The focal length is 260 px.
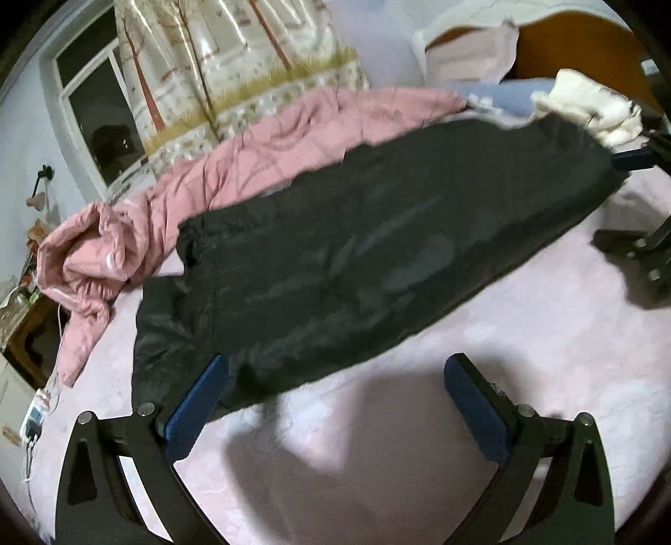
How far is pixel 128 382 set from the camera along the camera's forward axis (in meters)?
0.22

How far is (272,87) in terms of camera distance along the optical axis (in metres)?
0.93

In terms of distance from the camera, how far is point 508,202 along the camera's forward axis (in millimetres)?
126

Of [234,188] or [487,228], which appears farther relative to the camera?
[234,188]

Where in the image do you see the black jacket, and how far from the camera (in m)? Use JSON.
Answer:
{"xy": [369, 252], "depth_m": 0.145}

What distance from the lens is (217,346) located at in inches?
5.63

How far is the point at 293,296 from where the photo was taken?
14.9 centimetres

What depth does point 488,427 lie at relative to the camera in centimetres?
6.3

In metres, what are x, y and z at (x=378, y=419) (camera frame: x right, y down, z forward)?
(0.022, 0.066, 0.110)

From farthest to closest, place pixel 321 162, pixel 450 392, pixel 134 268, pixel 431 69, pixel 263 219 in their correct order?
pixel 431 69
pixel 321 162
pixel 134 268
pixel 263 219
pixel 450 392

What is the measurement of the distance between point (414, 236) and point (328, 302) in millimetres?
59

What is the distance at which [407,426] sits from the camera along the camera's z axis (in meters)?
0.10

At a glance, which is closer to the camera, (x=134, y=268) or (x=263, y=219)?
(x=263, y=219)

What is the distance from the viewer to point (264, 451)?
112 millimetres

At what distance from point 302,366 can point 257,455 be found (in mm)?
58

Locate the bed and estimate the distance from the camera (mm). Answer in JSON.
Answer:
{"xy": [524, 319], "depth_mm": 115}

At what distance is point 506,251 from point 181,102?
132.1cm

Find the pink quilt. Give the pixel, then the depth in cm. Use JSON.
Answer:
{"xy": [260, 151], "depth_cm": 64.4}

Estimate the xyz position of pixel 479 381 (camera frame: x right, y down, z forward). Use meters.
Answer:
(0.053, 0.037, 0.078)

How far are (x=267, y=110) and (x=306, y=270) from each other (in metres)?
1.19
